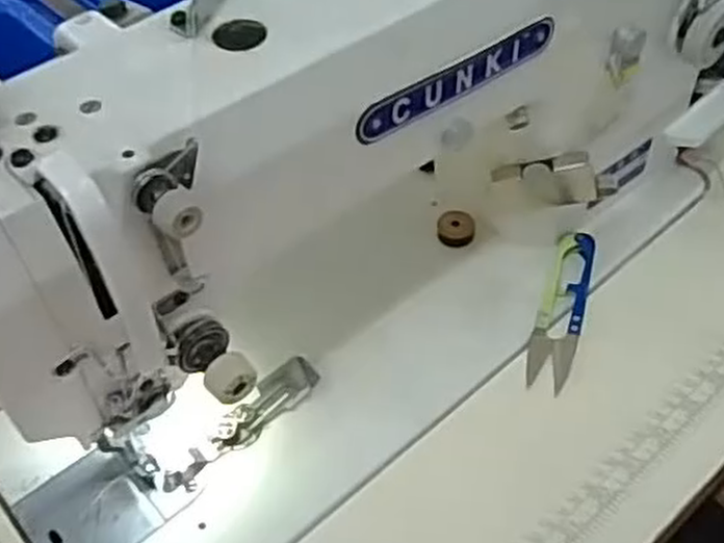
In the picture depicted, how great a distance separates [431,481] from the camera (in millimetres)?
426

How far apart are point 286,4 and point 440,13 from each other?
0.064 meters

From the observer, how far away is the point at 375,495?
0.419 m

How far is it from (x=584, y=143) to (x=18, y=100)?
1.006 ft

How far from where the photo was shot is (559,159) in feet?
1.513

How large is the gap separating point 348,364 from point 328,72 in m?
0.211

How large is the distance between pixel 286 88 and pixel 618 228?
0.307 metres

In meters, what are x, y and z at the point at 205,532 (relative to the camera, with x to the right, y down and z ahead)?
(-0.079, 0.132, 0.417)

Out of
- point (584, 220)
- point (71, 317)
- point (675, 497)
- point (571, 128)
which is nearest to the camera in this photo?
point (71, 317)

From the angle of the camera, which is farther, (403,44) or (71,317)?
(403,44)

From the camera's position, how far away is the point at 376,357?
48.5 cm

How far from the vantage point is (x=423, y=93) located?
35.4 cm

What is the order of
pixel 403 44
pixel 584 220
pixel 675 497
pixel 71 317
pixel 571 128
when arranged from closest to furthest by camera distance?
pixel 71 317 → pixel 403 44 → pixel 675 497 → pixel 571 128 → pixel 584 220

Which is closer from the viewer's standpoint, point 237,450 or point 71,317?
point 71,317

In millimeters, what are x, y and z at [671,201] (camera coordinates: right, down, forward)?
(211, -48, 550)

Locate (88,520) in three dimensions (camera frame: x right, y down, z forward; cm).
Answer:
(-14.0, 12.8, 42.5)

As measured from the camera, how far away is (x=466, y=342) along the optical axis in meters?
0.489

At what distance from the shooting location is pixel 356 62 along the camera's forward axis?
0.322 m

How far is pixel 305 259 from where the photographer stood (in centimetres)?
52.8

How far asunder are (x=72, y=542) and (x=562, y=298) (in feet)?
1.002

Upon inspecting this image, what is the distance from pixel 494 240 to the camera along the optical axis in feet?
1.749

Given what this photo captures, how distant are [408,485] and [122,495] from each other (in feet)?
0.491
